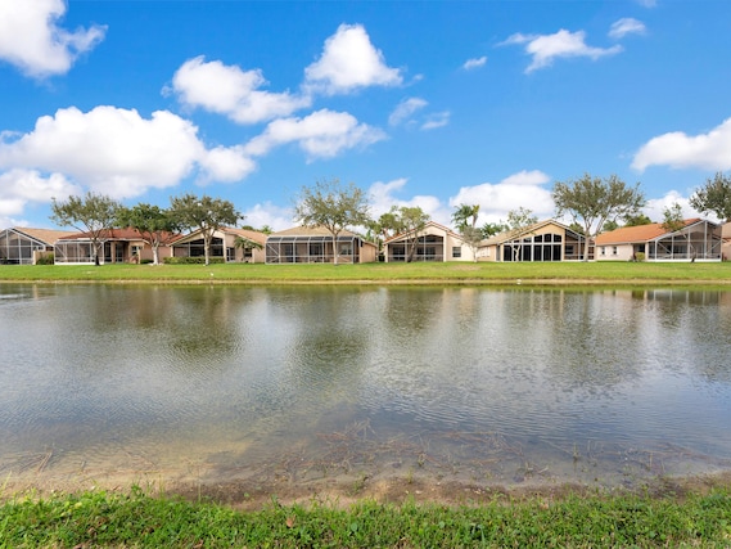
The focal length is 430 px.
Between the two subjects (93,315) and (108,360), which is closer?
(108,360)

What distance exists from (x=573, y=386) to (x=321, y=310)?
1294 cm

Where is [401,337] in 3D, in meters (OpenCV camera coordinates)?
(1.10, 1.91, 13.11)

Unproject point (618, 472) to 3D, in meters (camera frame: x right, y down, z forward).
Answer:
(2.89, 2.26, 4.87)

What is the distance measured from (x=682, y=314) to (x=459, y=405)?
590 inches

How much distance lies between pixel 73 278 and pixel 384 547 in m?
45.2

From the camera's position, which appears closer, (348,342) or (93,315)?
(348,342)

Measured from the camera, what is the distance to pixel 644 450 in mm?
5439

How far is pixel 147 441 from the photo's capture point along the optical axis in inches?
237

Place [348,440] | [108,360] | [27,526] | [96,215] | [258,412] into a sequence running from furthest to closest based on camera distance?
1. [96,215]
2. [108,360]
3. [258,412]
4. [348,440]
5. [27,526]

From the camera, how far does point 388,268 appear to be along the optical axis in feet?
133

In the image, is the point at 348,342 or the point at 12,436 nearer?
the point at 12,436

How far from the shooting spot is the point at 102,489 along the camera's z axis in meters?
4.62

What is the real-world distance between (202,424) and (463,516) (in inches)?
173

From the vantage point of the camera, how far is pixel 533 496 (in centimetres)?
427

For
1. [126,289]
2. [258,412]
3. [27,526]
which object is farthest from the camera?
[126,289]

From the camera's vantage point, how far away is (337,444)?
5798 mm

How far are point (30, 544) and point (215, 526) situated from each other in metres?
1.35

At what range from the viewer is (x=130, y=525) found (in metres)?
3.66

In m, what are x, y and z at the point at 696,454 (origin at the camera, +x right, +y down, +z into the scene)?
(4.17, 2.26, 5.33)

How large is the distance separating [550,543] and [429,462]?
2018 mm

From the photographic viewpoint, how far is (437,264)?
44.5 metres

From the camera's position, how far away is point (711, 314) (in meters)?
17.0
